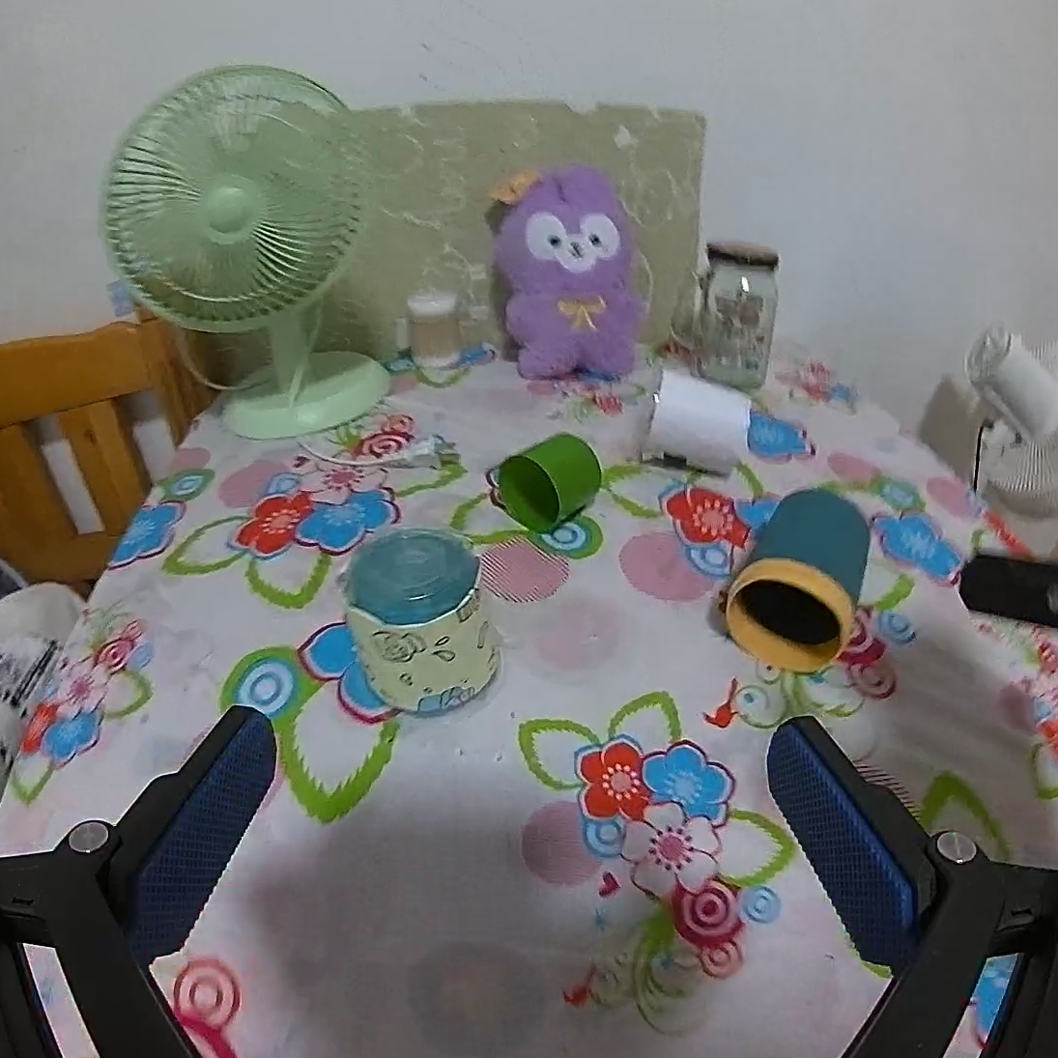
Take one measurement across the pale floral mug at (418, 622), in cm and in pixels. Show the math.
Physical size ~ 5.8 cm
Endpoints: (353, 637), (482, 608)
Size in the image = sqrt((482 - 353)**2 + (637 - 608)**2) = 132 px
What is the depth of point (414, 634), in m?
0.235
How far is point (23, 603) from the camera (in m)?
0.494
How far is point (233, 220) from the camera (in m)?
0.345
